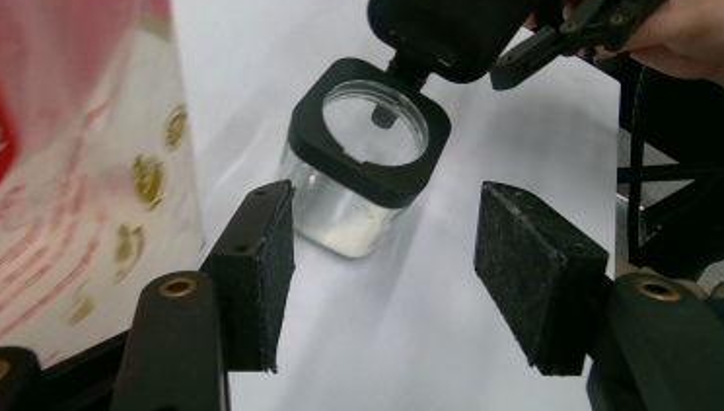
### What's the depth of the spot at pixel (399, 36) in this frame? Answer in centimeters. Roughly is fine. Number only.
23

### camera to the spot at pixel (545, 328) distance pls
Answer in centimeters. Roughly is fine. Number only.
8

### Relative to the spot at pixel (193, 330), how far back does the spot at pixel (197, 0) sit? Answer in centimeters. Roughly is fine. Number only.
27

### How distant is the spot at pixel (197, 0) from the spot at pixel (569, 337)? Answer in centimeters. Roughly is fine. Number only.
36

